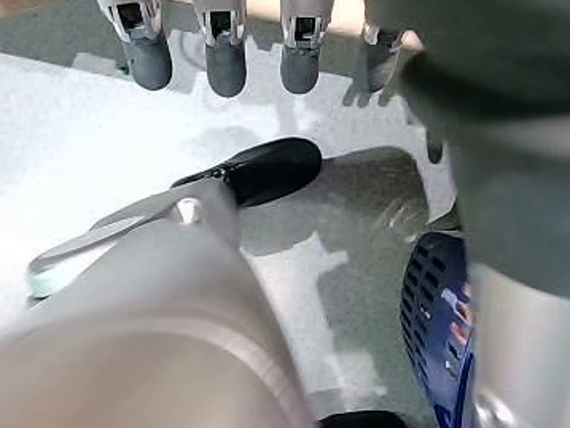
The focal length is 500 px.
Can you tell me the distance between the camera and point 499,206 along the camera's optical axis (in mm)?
57

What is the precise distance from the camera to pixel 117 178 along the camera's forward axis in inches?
24.34

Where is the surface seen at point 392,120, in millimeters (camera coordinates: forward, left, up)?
(624, -135, 117)

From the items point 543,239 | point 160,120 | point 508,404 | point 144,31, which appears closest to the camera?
point 543,239

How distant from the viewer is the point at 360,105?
0.621 metres

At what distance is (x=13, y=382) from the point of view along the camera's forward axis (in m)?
0.121

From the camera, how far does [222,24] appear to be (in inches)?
6.15

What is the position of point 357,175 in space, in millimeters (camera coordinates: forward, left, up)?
(632, -92, 48)

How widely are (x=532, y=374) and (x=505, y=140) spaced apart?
0.132 feet

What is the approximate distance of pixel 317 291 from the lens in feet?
2.122

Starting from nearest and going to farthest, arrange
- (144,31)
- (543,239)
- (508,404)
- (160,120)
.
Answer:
(543,239) < (508,404) < (144,31) < (160,120)

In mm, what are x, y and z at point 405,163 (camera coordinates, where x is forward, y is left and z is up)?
(632, -152, 64)

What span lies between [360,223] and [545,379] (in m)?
0.571

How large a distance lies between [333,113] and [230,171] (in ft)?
0.507

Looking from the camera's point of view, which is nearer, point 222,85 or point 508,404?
point 508,404

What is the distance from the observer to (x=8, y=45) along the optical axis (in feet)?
1.937

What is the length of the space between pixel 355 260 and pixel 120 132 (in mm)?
339

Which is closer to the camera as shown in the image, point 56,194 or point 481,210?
point 481,210

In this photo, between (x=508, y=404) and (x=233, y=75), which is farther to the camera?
(x=233, y=75)

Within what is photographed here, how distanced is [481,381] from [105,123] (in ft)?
1.971

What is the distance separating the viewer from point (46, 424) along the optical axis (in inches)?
4.17

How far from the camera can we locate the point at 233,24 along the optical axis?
0.518ft

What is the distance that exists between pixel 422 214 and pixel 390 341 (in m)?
0.171
